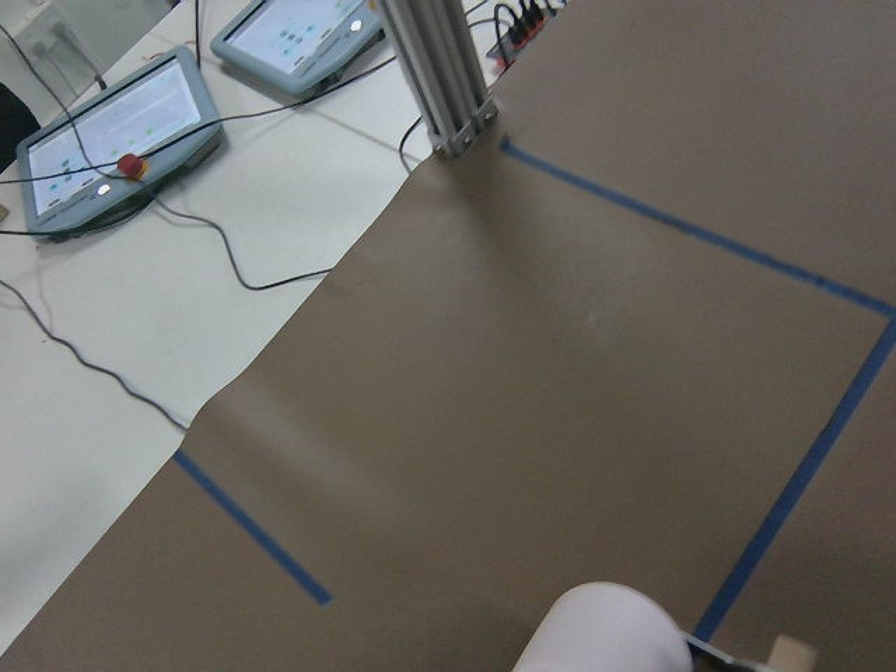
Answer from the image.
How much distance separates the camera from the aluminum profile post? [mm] 509
